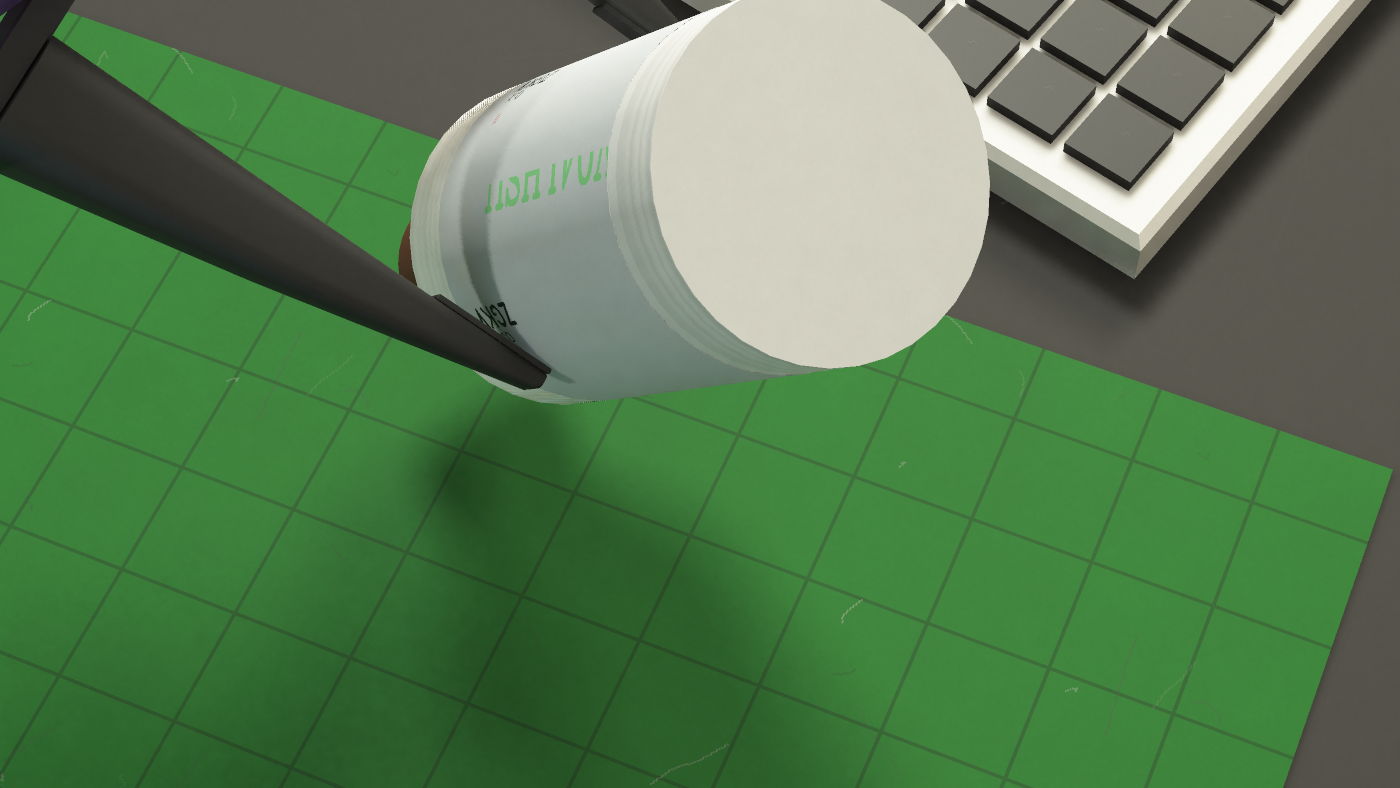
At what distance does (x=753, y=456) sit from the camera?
1.892ft

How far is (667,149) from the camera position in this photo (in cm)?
42.9

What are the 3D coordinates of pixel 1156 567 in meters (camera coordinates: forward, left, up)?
(0.563, -0.087, -0.033)

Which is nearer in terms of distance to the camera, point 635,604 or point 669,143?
point 669,143

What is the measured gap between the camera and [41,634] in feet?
1.83

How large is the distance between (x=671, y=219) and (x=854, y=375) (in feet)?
0.53

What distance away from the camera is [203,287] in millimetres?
598

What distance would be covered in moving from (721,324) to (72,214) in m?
0.22

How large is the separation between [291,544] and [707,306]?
0.16 meters

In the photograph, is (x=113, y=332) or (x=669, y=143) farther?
(x=113, y=332)

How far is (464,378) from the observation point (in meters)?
0.59

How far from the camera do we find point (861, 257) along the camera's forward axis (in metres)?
0.44

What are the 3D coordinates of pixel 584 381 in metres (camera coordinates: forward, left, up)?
(0.493, 0.019, 0.002)

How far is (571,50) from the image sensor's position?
0.63 m

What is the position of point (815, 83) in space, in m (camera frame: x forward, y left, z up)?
(0.441, -0.017, 0.047)

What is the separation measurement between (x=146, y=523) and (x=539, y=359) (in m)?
0.12

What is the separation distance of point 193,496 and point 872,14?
7.62 inches

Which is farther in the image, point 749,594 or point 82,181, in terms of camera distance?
point 749,594

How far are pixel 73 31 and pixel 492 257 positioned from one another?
0.19 metres

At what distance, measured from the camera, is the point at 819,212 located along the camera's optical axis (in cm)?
44.0

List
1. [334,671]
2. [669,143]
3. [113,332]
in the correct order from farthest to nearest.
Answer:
[113,332] > [334,671] > [669,143]

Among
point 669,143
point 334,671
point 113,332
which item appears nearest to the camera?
point 669,143

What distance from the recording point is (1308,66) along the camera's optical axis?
0.62m
